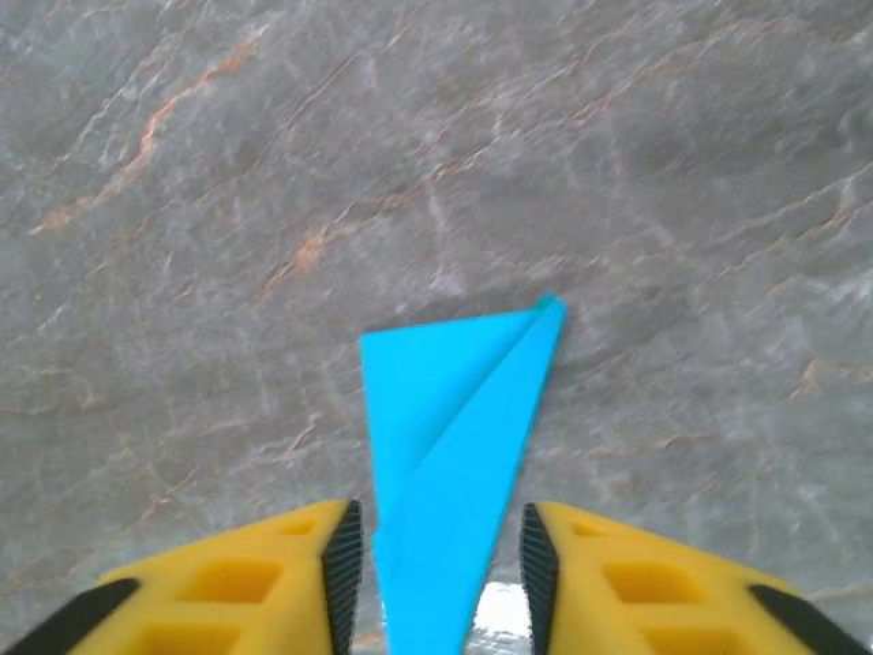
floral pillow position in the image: Not in view.
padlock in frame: NO.
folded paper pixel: (457,437)
